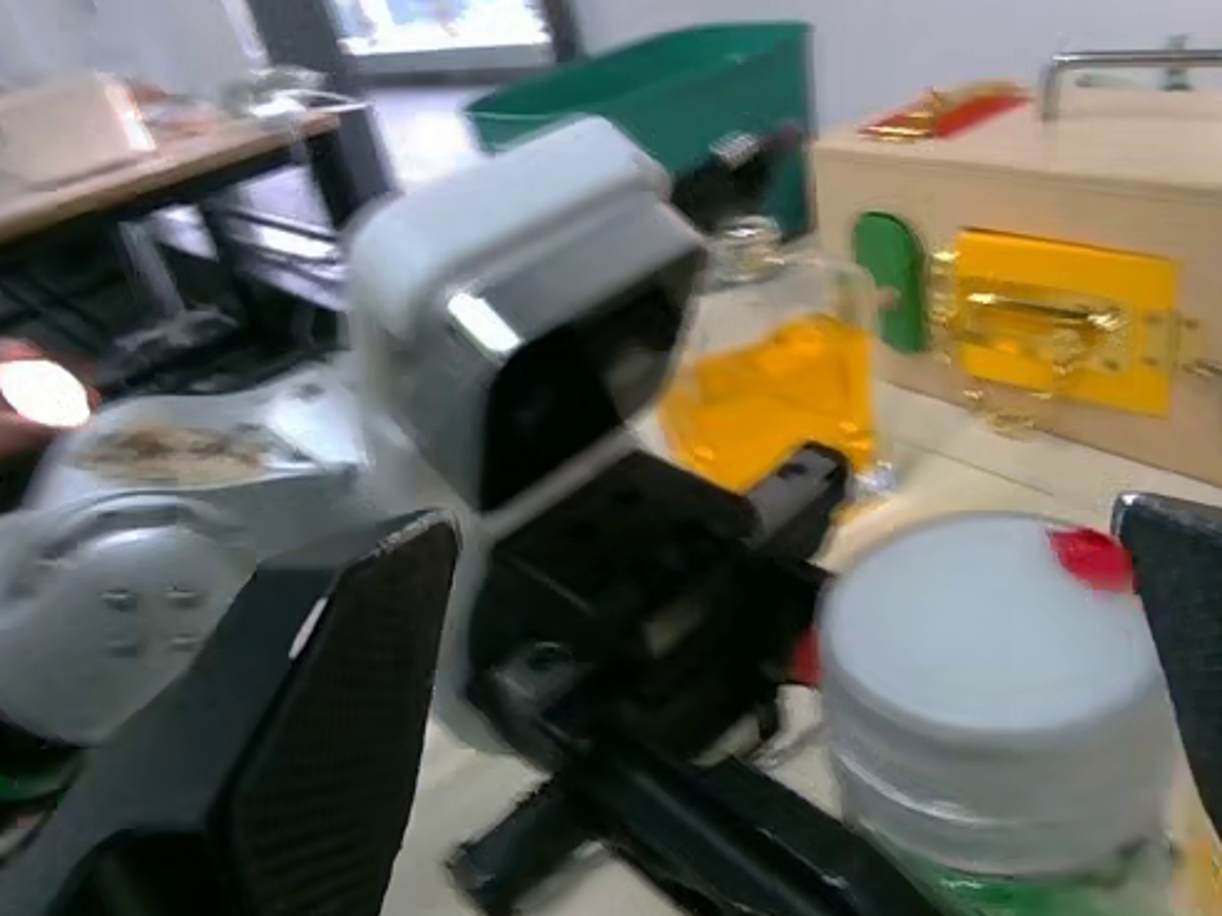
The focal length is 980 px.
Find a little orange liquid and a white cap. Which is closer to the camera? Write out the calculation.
Little orange liquid: pixel (747, 406), depth: about 39.8 cm
White cap: pixel (1001, 730), depth: about 9.9 cm
Comparison: 9.9 < 39.8
Answer: white cap
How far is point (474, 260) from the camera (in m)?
0.12
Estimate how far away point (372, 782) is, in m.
0.08
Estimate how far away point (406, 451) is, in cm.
14.8
